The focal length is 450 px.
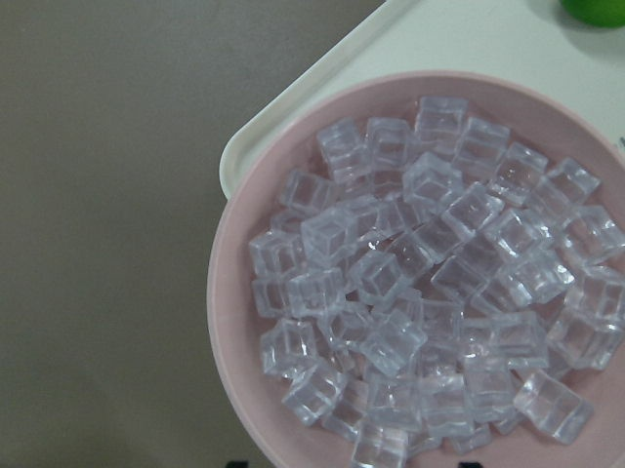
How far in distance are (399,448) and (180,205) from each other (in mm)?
206

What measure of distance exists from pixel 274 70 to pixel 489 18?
0.149 m

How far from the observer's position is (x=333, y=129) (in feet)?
0.763

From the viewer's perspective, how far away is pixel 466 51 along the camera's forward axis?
302 mm

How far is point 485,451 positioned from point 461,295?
0.250 ft

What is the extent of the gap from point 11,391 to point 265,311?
21.3cm

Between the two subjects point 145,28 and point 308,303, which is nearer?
point 308,303

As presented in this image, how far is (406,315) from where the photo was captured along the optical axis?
0.769 ft

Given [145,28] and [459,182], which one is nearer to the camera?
[459,182]

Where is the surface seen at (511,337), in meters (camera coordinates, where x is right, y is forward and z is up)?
(0.098, 0.224, -0.052)

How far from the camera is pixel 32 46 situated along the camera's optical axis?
34.1cm

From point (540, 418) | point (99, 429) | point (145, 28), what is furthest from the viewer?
point (145, 28)

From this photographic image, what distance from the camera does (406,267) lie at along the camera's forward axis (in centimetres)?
23.7

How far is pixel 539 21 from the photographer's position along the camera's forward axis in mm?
298

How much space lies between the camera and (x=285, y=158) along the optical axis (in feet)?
0.762

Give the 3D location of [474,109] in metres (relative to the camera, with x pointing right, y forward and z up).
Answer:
(0.080, 0.226, 0.062)

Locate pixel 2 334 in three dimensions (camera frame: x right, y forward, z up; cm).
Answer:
(-22.1, 31.9, -7.3)

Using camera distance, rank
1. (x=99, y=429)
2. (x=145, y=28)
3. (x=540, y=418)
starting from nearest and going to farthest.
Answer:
1. (x=540, y=418)
2. (x=99, y=429)
3. (x=145, y=28)

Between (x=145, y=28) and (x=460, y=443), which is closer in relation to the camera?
(x=460, y=443)

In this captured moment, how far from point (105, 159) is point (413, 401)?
26.1 centimetres

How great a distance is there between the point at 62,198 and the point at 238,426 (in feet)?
0.666

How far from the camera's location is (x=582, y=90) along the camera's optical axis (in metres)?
0.290

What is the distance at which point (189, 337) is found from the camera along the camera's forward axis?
30.3 centimetres
